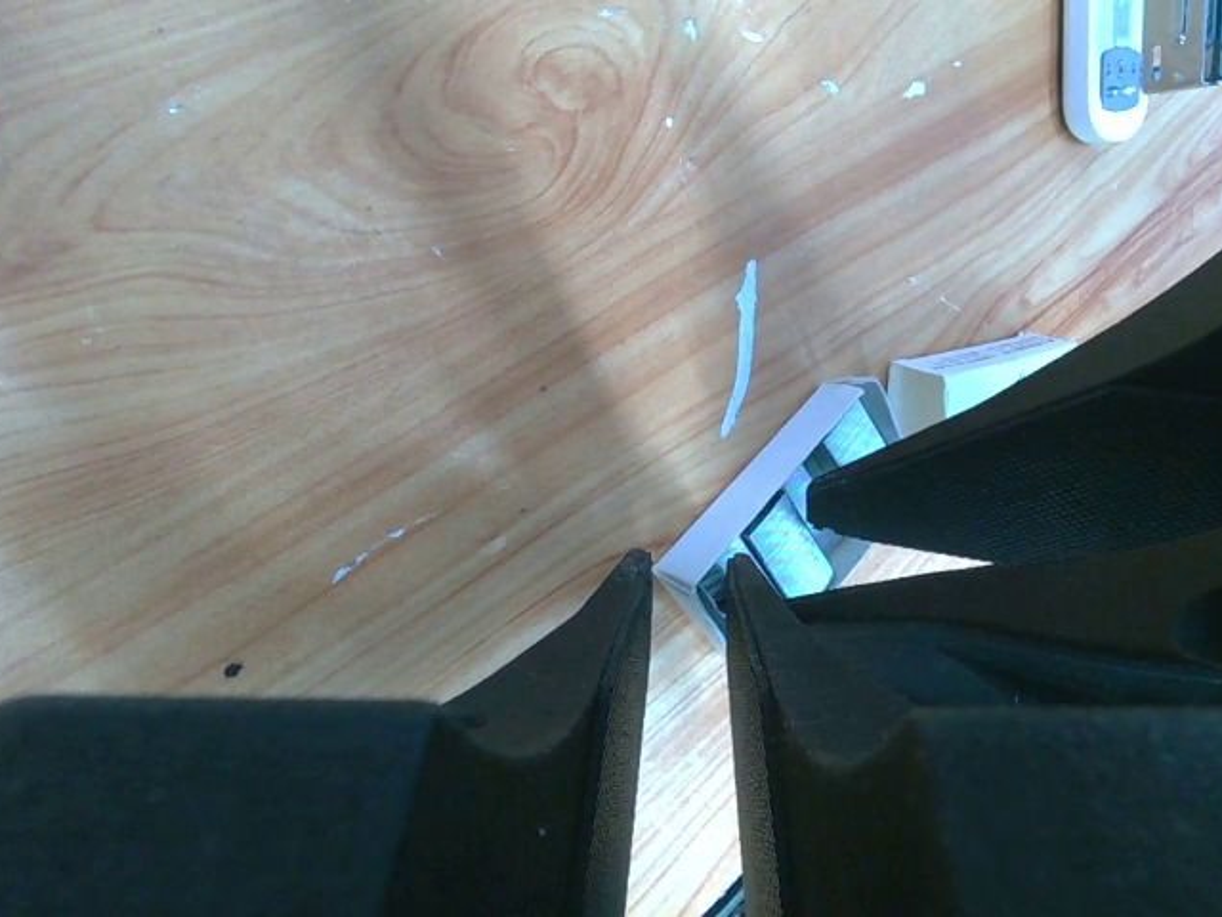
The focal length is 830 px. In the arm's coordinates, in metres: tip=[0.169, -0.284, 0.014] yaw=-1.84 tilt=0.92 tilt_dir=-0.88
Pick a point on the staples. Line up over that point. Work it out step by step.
Staples: at (797, 549)
Where the gripper would land: (678, 566)
Error right in the image ≈ 0.025 m
Error up in the image ≈ 0.001 m
Image right, in the arm's axes = (cos(yaw), sin(yaw)) = (cos(-1.84), sin(-1.84)) = (-0.266, -0.964)
Image up, in the arm's axes = (-sin(yaw), cos(yaw)) = (0.964, -0.266)
Move = error right * image right + error up * image up = 0.025 * (-0.266, -0.964) + 0.001 * (0.964, -0.266) = (-0.006, -0.024) m
Goal = tip + move = (0.169, -0.284) + (-0.006, -0.024) = (0.163, -0.308) m
Length of the move = sqrt((-0.006)^2 + (-0.024)^2) = 0.025 m
Lined up already (within 0.02 m)? 0.025 >= 0.02, so no
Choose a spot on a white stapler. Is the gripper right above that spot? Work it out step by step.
White stapler: at (1135, 58)
Where the gripper would land: (678, 566)
Error right in the image ≈ 0.128 m
Error up in the image ≈ 0.110 m
Image right, in the arm's axes = (cos(yaw), sin(yaw)) = (cos(-1.84), sin(-1.84)) = (-0.266, -0.964)
Image up, in the arm's axes = (-sin(yaw), cos(yaw)) = (0.964, -0.266)
Move = error right * image right + error up * image up = 0.128 * (-0.266, -0.964) + 0.110 * (0.964, -0.266) = (0.072, -0.153) m
Goal = tip + move = (0.169, -0.284) + (0.072, -0.153) = (0.241, -0.437) m
Length of the move = sqrt(0.072^2 + (-0.153)^2) = 0.169 m
Lined up (within 0.02 m)? 0.169 >= 0.02, so no
